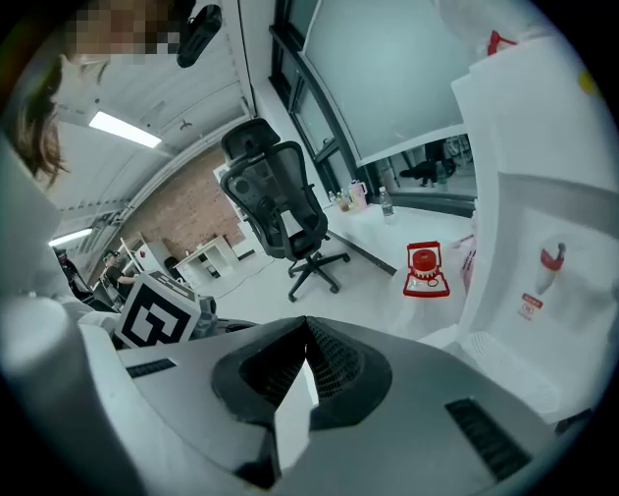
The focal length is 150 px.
- how far away is point (313, 278) from the camera in this shot
I need it in metres.
= 1.42
- How far from the camera would you say point (314, 114) is in metres?
= 1.34
- Tell me the distance from the camera to point (324, 292). I need it in metres.
= 1.19
- Along the optical axis, what's the offset from point (434, 277) to point (300, 111) in metres?
= 1.25
- Which is nearer to the camera, would you say: point (386, 298) or point (191, 213)?
= point (386, 298)
